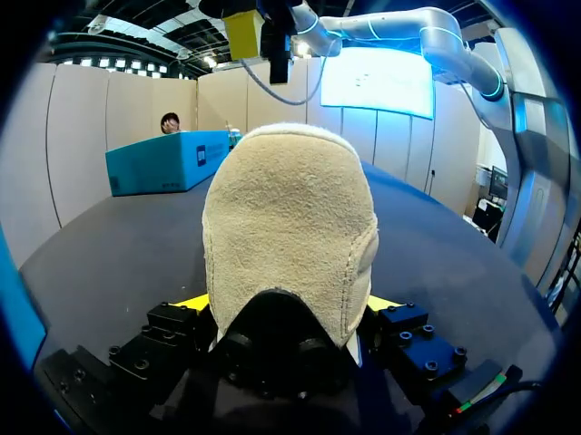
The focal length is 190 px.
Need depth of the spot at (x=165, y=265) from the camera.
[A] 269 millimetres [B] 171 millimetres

B

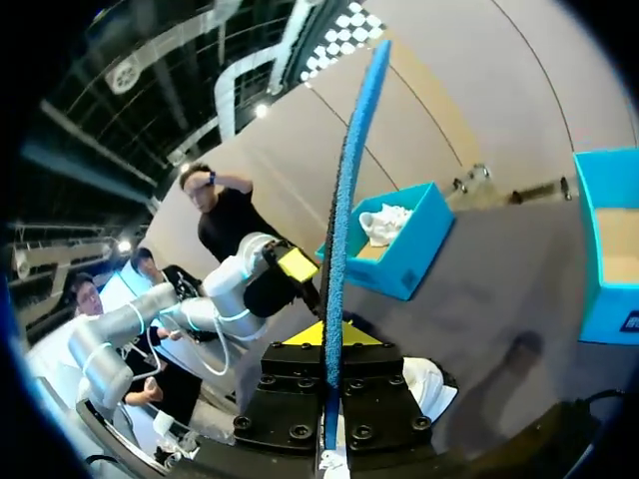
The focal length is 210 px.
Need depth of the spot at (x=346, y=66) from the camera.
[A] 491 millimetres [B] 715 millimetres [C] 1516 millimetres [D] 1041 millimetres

C

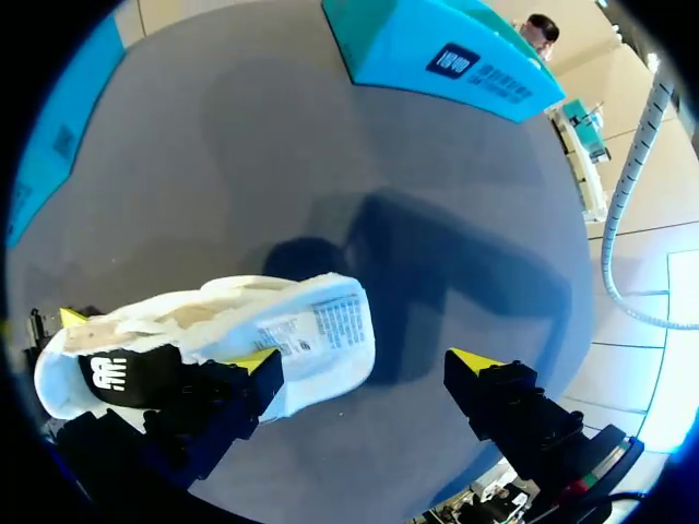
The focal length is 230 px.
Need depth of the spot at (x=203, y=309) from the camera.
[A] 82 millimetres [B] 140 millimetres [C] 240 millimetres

B

